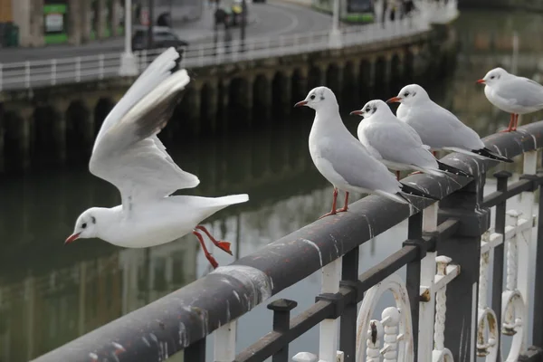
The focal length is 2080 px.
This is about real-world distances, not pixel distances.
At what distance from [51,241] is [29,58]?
686 inches

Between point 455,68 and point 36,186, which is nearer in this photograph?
point 36,186

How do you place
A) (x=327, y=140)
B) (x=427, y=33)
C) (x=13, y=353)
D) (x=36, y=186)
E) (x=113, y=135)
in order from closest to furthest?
(x=113, y=135)
(x=327, y=140)
(x=13, y=353)
(x=36, y=186)
(x=427, y=33)

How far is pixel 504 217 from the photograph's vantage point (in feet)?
20.5

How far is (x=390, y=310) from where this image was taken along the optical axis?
16.2ft

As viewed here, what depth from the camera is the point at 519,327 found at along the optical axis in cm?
661

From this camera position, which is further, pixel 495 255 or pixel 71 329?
pixel 71 329

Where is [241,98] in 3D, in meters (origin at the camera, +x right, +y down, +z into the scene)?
(-0.71, -1.93, 48.66)

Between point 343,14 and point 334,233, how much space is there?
70.8m

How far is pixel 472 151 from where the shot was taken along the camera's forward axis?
244 inches

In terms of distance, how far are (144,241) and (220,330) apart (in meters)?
1.05

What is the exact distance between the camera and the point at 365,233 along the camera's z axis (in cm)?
457

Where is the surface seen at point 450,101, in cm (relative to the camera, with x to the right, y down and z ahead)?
(470, -208, 5476)

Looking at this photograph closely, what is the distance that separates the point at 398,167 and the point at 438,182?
4.46 feet

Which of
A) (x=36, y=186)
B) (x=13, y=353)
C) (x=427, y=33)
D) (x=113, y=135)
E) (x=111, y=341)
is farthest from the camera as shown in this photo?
(x=427, y=33)

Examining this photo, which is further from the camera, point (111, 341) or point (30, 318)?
point (30, 318)

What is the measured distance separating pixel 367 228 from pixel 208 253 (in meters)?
0.45

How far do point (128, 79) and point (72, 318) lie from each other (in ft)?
58.2

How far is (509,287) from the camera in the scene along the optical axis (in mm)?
6577

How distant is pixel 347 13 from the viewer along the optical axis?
7403 centimetres

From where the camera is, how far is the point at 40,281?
24930mm

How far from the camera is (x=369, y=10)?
242ft

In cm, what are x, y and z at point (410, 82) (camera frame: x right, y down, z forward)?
(413, -292, 6188)
